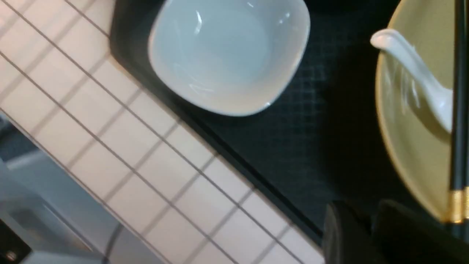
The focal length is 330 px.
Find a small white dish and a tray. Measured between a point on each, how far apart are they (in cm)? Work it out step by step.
Small white dish: pixel (227, 44), depth ≈ 31.7 cm
Tray: pixel (305, 147), depth ≈ 31.2 cm
Difference across the image ≈ 12.3 cm
Depth difference = 31.7 - 31.2 = 0.5 cm
Distance = √(difference across the image² + depth difference²) = √(12.3² + 0.5²) = 12.3 cm
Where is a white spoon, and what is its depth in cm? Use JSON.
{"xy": [388, 40], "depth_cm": 24.0}
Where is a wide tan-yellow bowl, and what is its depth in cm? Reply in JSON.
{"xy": [416, 138], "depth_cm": 27.5}
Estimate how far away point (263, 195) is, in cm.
31.9
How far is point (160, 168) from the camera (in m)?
0.32
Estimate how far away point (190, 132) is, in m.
0.32
